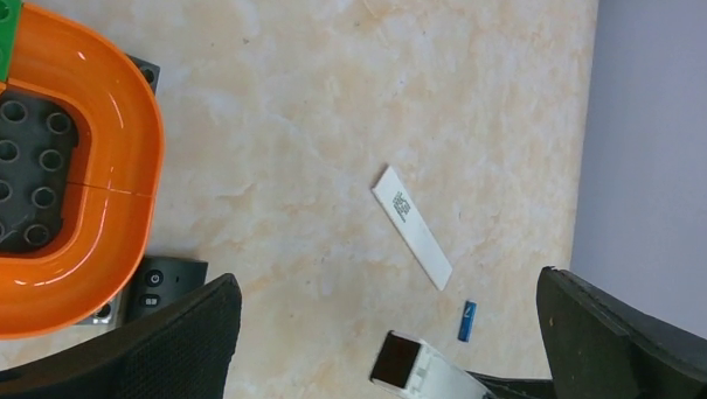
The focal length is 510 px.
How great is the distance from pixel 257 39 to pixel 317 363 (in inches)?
8.93

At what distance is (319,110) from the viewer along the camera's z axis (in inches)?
13.86

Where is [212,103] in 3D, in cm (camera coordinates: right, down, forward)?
(-7.8, -5.4, 29.2)

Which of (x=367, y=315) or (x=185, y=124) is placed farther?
(x=367, y=315)

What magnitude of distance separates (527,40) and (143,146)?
0.497 metres

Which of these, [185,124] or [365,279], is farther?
[365,279]

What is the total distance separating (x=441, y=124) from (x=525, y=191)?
0.710 feet

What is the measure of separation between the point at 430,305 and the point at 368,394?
107mm

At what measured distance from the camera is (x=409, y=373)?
0.817 ft

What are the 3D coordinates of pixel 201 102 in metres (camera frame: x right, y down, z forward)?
(-0.083, -0.053, 0.287)

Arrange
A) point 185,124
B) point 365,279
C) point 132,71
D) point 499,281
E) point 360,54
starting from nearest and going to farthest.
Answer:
point 132,71, point 185,124, point 360,54, point 365,279, point 499,281

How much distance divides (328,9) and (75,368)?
0.314 metres

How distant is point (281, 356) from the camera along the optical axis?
1.129ft

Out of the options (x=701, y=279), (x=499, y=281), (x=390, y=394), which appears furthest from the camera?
(x=701, y=279)

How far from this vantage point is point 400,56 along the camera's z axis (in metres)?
0.414

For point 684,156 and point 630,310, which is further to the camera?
point 684,156

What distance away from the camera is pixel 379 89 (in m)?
0.397

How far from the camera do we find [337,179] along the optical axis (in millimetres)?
371

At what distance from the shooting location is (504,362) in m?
0.624

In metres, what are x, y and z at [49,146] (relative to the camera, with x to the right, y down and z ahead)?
(-0.127, -0.022, 0.223)

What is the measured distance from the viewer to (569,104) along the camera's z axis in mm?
720

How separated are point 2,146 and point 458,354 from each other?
0.449 meters

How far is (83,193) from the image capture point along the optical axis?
0.219 m
